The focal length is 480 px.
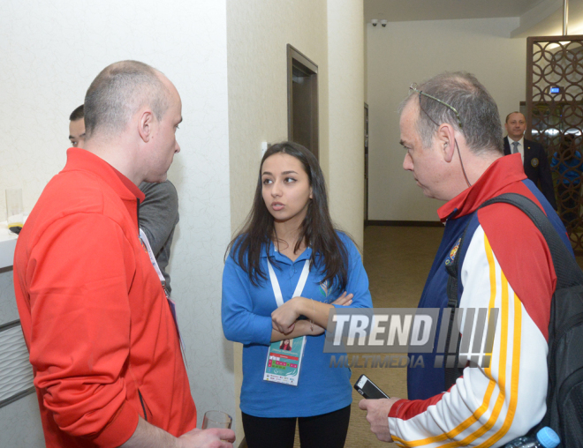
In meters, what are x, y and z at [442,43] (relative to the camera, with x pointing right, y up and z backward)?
(2.97, 3.54, -9.44)

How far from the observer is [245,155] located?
260cm

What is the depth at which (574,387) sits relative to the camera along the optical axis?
2.84 feet

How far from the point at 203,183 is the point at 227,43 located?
690mm

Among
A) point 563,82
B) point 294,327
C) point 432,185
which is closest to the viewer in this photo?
point 432,185

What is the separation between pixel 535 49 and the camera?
10109 millimetres

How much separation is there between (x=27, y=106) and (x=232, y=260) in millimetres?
1707

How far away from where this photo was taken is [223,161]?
94.0 inches

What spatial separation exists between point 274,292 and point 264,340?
177 mm

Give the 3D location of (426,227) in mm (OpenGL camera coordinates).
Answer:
(2827, -83, -10109)

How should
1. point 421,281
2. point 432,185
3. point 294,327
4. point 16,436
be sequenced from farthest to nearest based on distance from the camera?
1. point 421,281
2. point 16,436
3. point 294,327
4. point 432,185

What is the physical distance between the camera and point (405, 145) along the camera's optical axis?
1.26m

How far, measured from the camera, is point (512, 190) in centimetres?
104

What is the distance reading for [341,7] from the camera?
188 inches

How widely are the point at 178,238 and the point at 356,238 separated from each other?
3.10m

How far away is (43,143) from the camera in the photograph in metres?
2.66

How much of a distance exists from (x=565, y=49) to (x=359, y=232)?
4.13 metres

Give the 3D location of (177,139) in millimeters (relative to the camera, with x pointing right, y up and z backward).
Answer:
(-574, 427, -2436)

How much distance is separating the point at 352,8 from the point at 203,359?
3931 mm

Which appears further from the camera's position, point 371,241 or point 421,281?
point 371,241

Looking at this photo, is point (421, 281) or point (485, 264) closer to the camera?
point (485, 264)

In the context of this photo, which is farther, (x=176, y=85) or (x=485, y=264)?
(x=176, y=85)

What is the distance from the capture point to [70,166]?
1.06 meters
